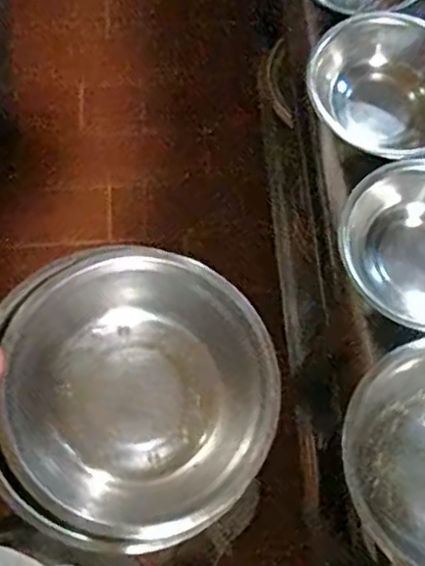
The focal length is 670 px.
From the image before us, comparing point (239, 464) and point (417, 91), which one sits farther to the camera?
point (417, 91)

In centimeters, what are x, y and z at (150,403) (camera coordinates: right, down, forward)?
(-5.8, 11.4, 62.9)

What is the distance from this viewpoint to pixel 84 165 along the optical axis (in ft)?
5.42

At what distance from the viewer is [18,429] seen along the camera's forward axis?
546mm

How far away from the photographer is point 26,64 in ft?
5.16

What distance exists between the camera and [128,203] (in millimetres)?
1665

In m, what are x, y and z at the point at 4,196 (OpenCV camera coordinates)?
(-0.520, -0.216, 1.683)

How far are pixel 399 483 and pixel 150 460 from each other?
0.861ft

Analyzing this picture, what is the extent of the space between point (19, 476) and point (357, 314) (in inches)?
16.54

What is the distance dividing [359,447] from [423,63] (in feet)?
1.45

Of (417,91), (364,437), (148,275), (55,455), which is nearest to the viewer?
(55,455)

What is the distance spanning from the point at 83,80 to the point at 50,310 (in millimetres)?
1150

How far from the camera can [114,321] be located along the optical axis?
624 mm

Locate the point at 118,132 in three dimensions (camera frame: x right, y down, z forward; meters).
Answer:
(-0.229, -0.366, 1.630)

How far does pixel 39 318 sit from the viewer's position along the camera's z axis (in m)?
0.57

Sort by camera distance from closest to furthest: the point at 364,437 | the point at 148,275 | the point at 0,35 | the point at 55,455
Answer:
the point at 55,455
the point at 148,275
the point at 364,437
the point at 0,35

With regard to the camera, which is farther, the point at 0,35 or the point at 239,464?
the point at 0,35

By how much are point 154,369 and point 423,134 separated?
43.9 cm

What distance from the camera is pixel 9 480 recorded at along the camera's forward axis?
1.761ft

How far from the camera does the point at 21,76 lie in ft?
5.16

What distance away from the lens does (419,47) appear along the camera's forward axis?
2.490ft

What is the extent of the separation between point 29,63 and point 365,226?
1111mm

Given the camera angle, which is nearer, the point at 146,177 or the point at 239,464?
the point at 239,464
